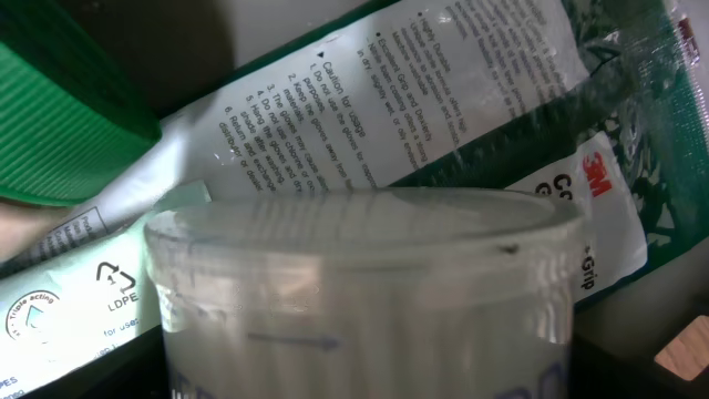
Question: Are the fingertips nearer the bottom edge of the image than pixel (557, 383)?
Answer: no

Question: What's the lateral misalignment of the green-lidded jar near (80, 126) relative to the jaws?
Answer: 5 centimeters to the left

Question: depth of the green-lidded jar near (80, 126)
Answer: 7 centimeters

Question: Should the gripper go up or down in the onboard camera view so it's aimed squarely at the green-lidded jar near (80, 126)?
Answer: up

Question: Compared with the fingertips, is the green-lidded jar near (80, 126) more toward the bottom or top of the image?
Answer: top

